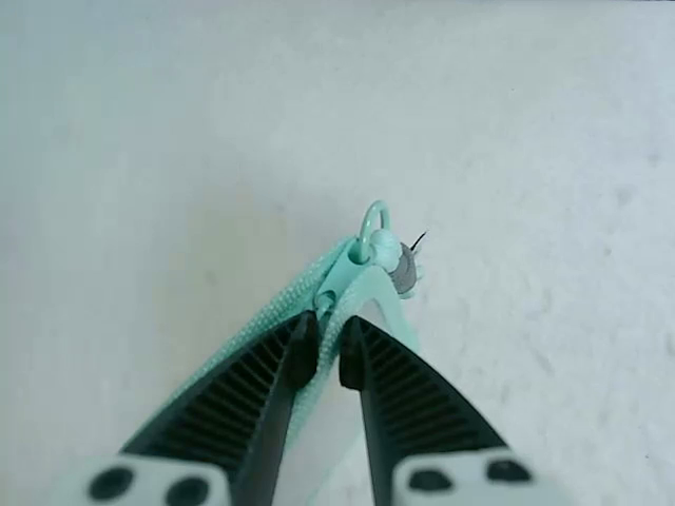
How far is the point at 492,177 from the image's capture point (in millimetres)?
321

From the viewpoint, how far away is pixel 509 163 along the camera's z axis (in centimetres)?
32.1

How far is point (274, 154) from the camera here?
13.84 inches

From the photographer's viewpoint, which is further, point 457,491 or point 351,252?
point 351,252

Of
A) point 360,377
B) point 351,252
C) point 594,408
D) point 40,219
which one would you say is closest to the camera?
point 360,377

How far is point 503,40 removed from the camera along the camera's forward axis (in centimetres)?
33.9

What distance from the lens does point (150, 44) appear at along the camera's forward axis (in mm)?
389

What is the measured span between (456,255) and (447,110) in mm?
105

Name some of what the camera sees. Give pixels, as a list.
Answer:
- zipper pull ring (375, 227)

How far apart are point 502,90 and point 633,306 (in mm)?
165

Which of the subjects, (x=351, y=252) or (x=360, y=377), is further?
(x=351, y=252)

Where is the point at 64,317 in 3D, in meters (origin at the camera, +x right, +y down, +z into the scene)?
(-0.208, 0.048, 0.354)

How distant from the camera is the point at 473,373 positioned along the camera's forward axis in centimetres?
29.8

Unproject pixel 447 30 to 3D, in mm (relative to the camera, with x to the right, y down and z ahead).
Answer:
(74, -163, 347)

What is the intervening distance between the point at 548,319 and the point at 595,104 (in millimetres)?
148

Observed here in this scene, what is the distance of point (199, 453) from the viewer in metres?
0.08

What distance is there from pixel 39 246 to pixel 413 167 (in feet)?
0.96

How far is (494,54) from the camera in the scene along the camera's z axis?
338 millimetres
